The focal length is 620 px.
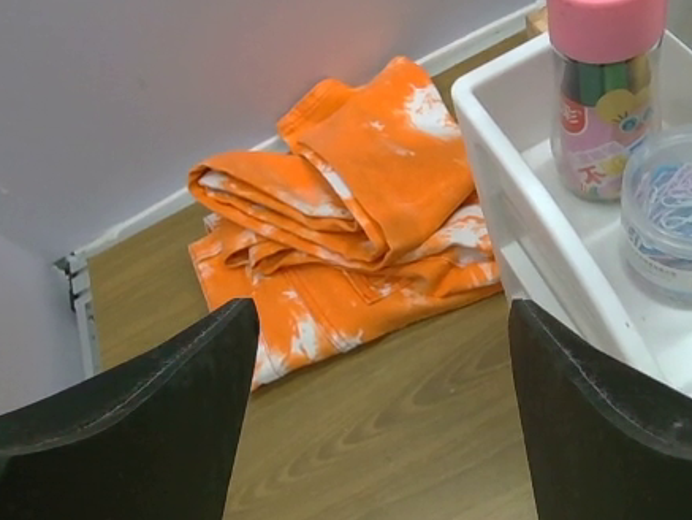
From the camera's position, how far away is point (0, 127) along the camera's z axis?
588 millimetres

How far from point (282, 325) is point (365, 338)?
71 millimetres

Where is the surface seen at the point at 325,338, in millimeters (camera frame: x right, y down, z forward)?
(-16, 64, 516)

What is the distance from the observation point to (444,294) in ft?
1.647

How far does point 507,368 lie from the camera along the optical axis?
1.569ft

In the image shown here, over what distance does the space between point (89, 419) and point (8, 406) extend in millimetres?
545

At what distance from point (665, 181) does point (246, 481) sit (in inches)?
15.68

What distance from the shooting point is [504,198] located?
12.55 inches

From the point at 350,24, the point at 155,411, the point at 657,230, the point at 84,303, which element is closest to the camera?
the point at 155,411

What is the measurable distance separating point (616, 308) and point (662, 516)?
0.175 metres

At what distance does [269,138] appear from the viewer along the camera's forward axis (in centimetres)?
69.6

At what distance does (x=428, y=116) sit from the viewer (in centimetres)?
59.2

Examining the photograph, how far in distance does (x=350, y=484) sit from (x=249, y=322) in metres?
0.368

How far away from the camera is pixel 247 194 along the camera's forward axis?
550 millimetres

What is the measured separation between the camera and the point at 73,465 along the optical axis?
7.1 cm

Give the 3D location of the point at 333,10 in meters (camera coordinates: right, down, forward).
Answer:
(-0.012, -0.246, 0.605)

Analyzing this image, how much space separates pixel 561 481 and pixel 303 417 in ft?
1.414

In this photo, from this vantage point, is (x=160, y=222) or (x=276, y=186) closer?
(x=276, y=186)

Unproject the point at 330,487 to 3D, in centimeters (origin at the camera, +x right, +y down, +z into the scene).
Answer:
(-1.1, 17.3, 48.3)

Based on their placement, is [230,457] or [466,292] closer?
[230,457]

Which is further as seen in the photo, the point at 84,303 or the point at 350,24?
the point at 84,303

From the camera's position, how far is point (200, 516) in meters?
0.114

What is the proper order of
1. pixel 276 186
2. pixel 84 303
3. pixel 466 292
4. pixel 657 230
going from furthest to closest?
pixel 84 303
pixel 276 186
pixel 466 292
pixel 657 230
